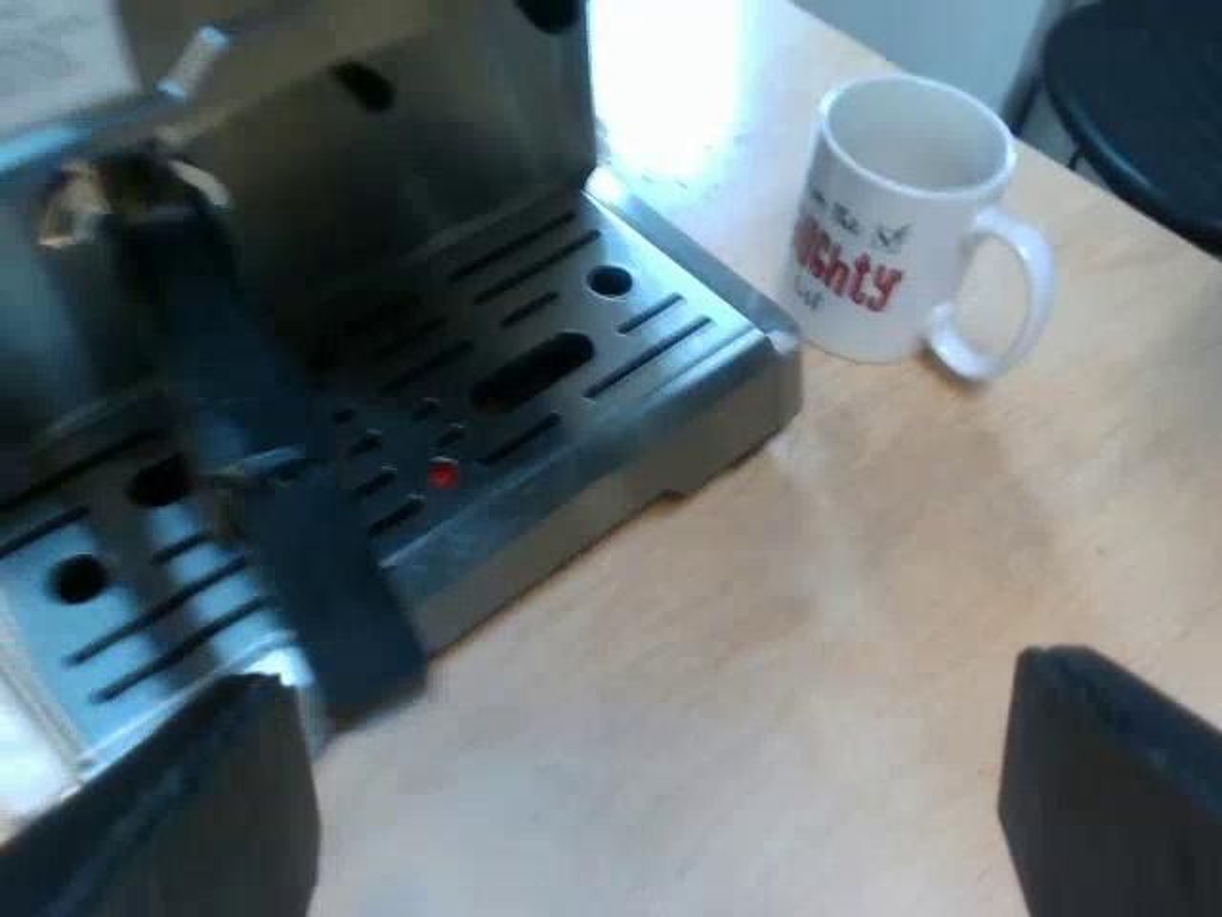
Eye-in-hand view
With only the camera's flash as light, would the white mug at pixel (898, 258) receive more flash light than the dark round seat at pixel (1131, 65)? yes
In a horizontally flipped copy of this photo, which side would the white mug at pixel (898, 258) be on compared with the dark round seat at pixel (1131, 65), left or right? right
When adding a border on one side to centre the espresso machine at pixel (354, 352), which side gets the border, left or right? left
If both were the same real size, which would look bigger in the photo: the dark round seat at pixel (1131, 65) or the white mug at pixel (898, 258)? the white mug
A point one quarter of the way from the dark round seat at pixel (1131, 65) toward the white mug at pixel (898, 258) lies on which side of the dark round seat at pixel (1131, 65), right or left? left
